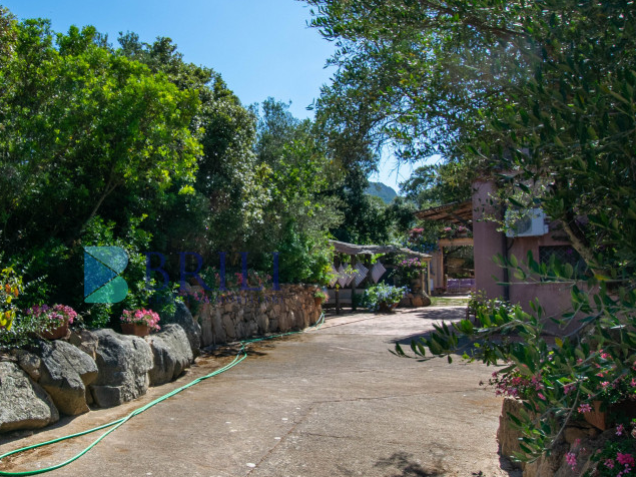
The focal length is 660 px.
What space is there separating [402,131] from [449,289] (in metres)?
28.0

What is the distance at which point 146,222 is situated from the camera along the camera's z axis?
12.1 m

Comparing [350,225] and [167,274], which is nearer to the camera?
[167,274]

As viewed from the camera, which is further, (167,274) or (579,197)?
(167,274)

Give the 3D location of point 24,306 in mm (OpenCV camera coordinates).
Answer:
(-3858, 880, 8019)

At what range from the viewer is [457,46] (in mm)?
5498

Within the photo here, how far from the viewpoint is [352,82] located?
21.5ft

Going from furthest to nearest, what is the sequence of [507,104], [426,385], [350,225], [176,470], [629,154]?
[350,225] → [426,385] → [176,470] → [507,104] → [629,154]

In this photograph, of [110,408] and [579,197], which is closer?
[579,197]

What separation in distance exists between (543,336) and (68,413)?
5704mm

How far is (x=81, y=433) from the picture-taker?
6.56 meters

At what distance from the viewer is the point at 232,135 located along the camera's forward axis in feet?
47.8

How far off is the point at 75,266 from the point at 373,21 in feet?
19.0

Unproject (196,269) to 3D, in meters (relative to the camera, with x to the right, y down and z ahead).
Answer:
(-2.58, 0.64, 13.41)

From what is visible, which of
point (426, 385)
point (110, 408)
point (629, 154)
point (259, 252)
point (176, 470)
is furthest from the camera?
point (259, 252)

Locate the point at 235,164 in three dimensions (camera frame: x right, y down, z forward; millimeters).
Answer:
(-1892, -1603, 14446)

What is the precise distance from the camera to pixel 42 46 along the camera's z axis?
10552 mm

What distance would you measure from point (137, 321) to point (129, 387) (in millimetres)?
1583

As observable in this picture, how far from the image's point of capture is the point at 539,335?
3035 mm

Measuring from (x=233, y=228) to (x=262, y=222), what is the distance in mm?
1290

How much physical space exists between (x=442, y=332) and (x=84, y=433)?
4.91 metres

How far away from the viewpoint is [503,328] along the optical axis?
120 inches

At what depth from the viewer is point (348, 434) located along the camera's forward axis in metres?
6.93
